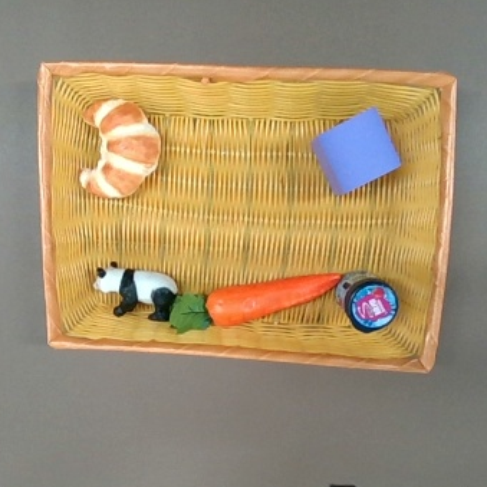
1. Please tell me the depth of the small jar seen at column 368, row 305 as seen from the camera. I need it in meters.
The depth is 0.521 m.
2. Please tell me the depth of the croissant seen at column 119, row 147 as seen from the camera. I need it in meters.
The depth is 0.555 m.
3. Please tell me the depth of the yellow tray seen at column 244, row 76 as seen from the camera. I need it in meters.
The depth is 0.524 m.
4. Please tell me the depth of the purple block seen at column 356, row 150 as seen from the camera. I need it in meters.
The depth is 0.519 m.
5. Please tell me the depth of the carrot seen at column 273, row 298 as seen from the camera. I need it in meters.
The depth is 0.589 m.
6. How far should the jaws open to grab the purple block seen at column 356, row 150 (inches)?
I'd say 2.7 in.
